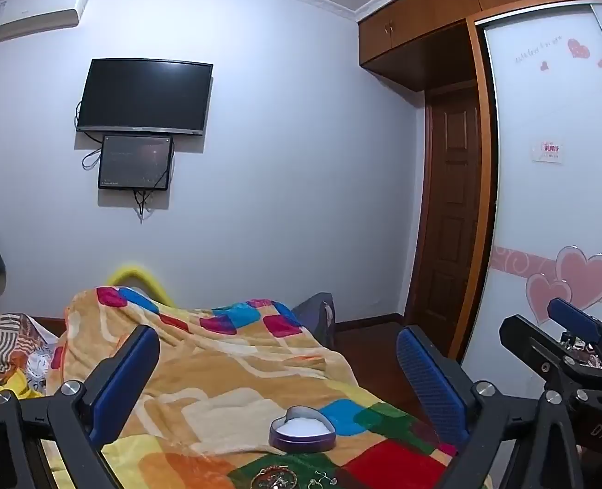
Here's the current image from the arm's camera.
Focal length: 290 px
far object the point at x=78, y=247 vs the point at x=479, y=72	the point at x=78, y=247
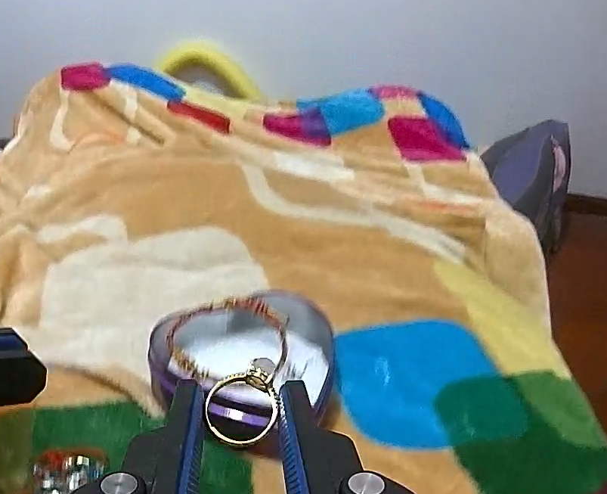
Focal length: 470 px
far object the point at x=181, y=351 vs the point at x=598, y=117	the point at x=598, y=117
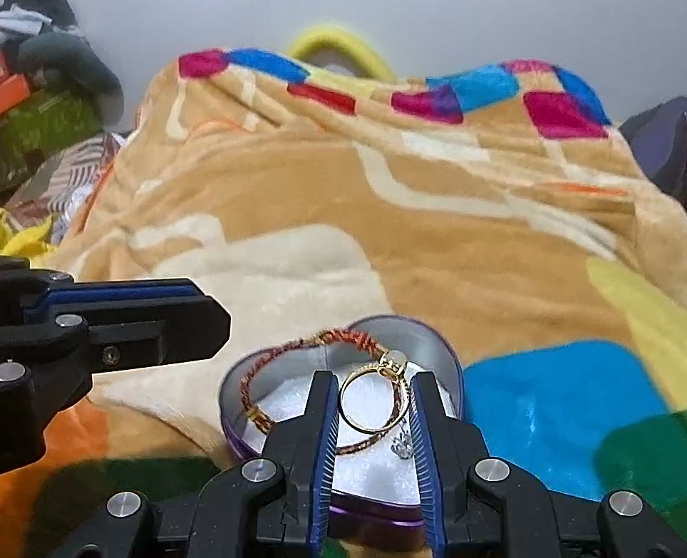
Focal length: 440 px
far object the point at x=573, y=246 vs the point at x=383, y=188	the point at x=383, y=188
